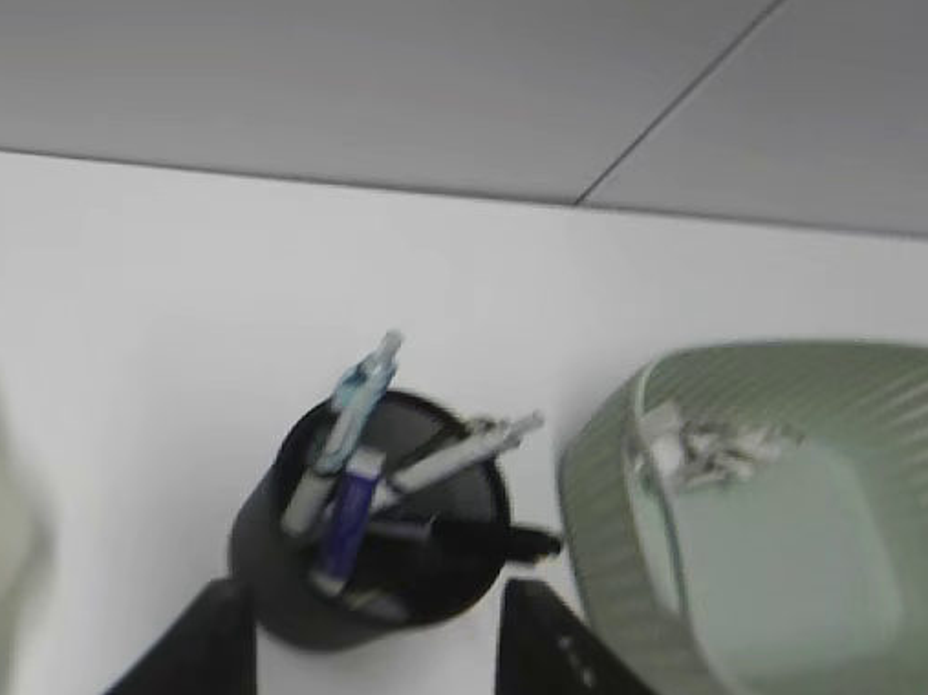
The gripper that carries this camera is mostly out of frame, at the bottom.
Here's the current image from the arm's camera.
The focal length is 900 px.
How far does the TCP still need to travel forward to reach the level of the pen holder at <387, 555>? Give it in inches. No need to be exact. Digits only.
7
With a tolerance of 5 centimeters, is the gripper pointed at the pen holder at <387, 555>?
No
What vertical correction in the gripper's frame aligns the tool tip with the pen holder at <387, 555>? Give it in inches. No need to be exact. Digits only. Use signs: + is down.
4
